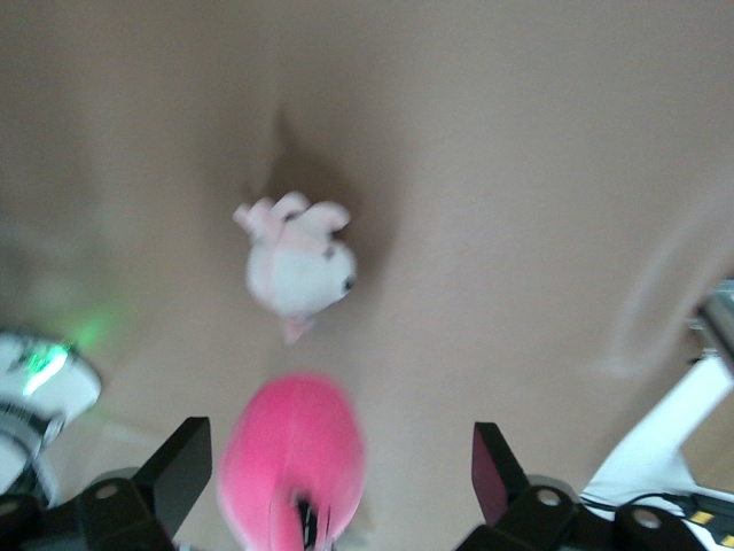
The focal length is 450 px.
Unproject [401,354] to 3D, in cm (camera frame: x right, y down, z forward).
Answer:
(4.9, 11.5, 69.4)

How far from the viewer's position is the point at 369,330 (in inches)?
26.69

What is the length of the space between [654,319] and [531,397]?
0.21 metres

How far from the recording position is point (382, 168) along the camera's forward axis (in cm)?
53.0

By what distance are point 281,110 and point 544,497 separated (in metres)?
0.50

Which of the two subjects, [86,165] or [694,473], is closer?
[86,165]

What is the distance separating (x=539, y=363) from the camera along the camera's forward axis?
653 mm

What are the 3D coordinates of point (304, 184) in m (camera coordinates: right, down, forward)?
(-0.083, -0.121, 0.561)

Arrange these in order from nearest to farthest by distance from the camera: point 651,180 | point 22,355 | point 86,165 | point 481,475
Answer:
point 481,475 < point 651,180 < point 86,165 < point 22,355

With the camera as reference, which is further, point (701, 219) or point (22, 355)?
point (22, 355)

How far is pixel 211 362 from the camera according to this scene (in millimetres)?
792

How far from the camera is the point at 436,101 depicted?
47.7 centimetres

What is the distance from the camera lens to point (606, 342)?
24.08 inches

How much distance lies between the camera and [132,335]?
0.79m

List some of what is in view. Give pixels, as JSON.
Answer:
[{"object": "toy", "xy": [291, 454]}]

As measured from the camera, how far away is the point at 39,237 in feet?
2.31

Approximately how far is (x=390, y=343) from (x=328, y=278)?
0.19 m

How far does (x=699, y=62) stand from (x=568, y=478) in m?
0.67
